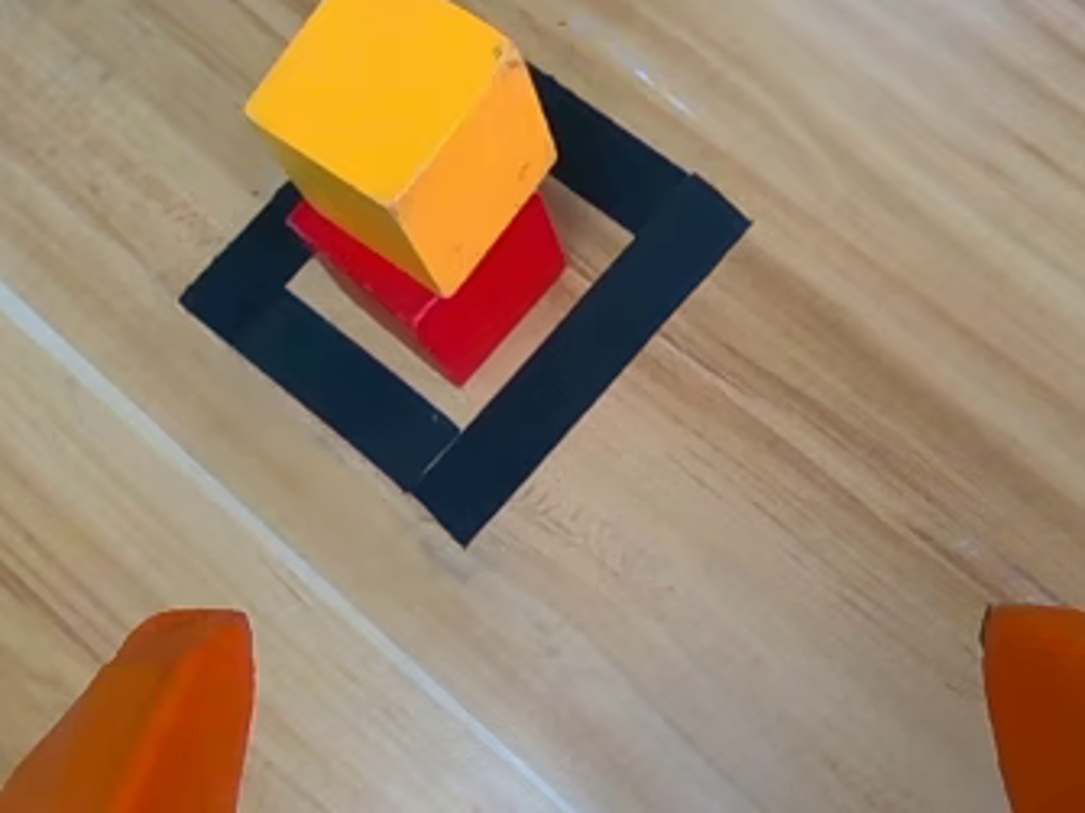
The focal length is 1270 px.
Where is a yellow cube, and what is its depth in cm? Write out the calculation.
Pixel: (399, 118)
Endpoints: (296, 40), (524, 205)
Apparent size = √((524 − 296)² + (205 − 40)²) = 281 px
Physical size ≈ 5.3 cm
Distance from the camera = focal length × physical size / apparent size = 1270 × 5.3 / 281 = 24.0 cm
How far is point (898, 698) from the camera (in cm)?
27.4
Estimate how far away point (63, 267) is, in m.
0.331
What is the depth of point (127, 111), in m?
0.336
